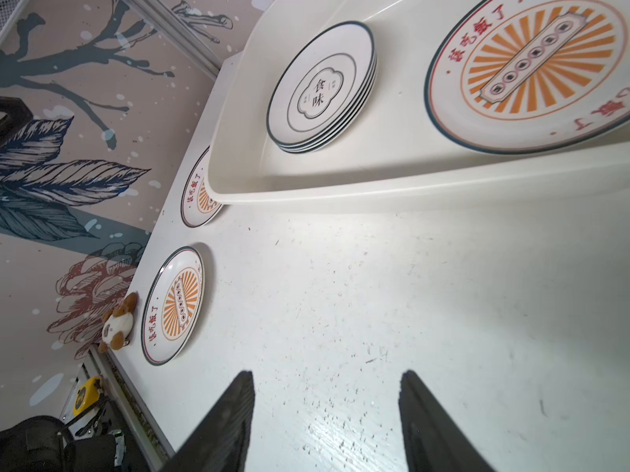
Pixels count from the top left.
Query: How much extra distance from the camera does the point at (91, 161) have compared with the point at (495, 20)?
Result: About 35.7 cm.
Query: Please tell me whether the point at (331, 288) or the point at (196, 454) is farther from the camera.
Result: The point at (331, 288) lies farther out.
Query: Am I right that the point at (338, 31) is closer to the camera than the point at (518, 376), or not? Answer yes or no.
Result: no
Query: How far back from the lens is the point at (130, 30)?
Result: It's about 61.8 cm away.
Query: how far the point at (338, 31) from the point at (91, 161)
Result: Around 59.0 cm.
